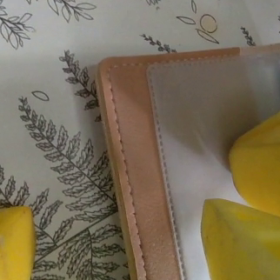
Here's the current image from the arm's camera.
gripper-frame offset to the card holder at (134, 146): right: 1 cm, up: 1 cm, forward: 2 cm
